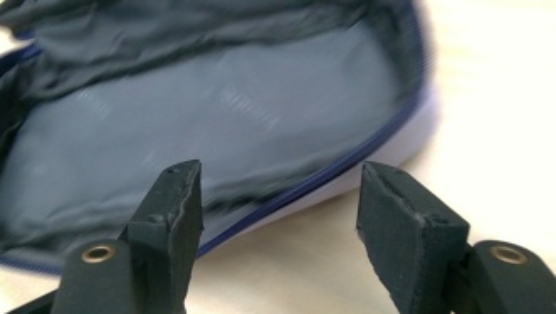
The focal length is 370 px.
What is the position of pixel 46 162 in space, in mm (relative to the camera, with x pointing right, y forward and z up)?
(-129, 193, -3)

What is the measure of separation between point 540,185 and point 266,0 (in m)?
0.156

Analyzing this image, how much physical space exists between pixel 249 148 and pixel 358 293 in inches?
3.15

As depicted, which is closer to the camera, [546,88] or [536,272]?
[536,272]

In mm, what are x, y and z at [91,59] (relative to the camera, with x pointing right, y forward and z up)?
(-114, 215, 60)

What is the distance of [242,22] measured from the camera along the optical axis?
0.677 feet

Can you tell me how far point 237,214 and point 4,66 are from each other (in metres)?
0.186

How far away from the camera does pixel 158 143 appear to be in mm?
187

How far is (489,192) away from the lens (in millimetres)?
148

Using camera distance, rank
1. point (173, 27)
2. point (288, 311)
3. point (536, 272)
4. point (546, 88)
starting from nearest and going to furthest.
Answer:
point (536, 272)
point (288, 311)
point (546, 88)
point (173, 27)

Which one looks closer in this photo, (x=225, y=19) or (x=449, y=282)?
(x=449, y=282)

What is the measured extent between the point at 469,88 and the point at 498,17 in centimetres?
4.4

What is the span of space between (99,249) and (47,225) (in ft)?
0.448

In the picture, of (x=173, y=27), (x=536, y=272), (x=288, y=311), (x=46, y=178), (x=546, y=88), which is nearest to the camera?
(x=536, y=272)

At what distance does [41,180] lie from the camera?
188mm

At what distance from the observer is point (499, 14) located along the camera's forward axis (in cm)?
18.6

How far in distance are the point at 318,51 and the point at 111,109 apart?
4.68 inches

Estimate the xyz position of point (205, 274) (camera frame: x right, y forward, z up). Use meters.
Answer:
(-0.031, 0.151, -0.050)

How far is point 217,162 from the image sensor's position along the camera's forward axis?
0.176 metres

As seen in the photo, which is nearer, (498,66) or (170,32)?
(498,66)

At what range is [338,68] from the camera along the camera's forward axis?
7.35 inches

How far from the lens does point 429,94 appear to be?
0.171m

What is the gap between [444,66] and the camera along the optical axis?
0.582 feet
